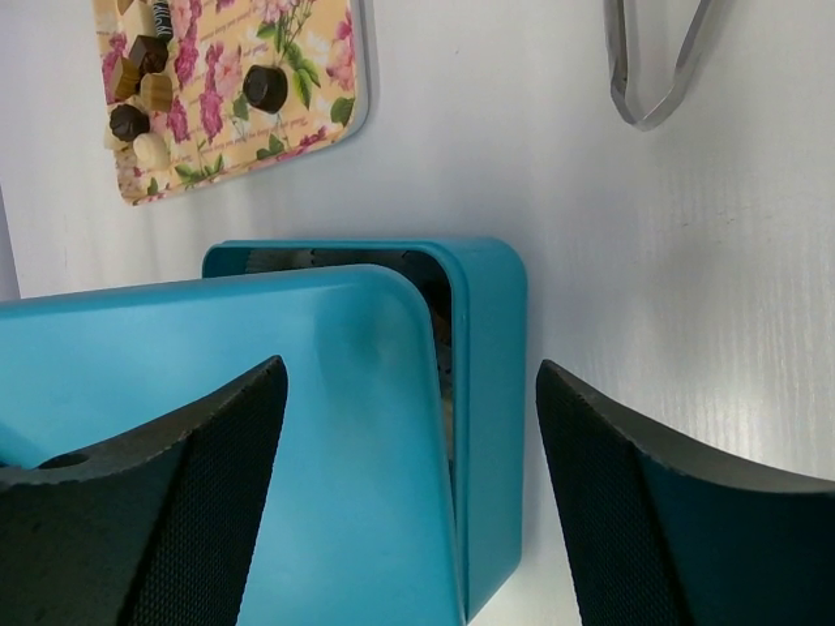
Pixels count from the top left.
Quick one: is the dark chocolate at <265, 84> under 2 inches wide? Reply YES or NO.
YES

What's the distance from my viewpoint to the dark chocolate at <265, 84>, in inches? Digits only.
12.1

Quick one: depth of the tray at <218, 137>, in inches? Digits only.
14.5

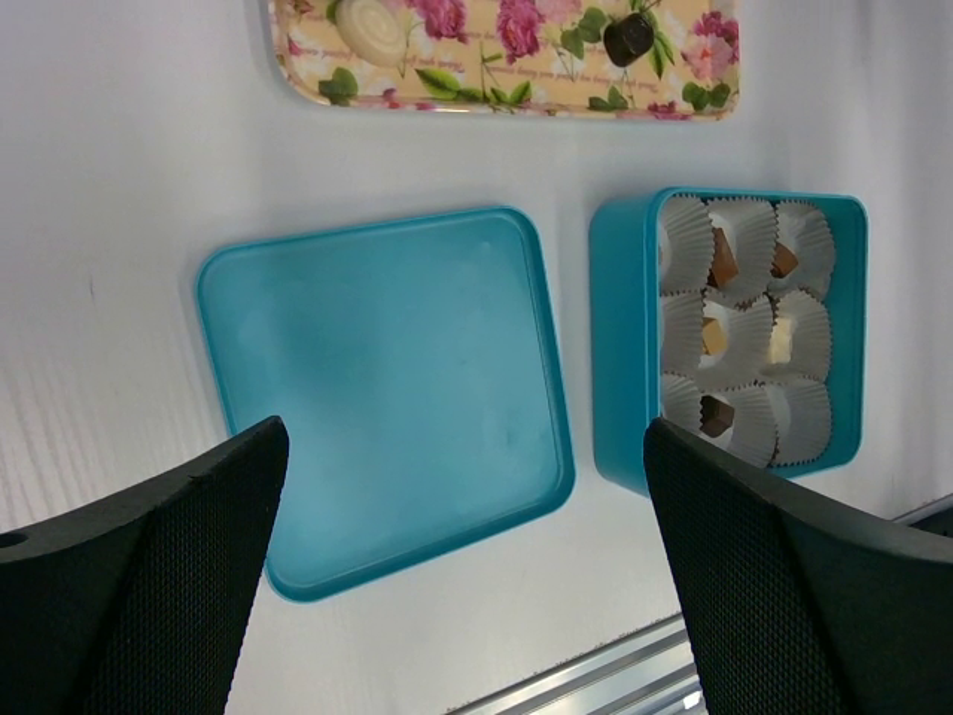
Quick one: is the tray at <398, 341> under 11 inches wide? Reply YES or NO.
YES

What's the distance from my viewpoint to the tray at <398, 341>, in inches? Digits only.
12.6

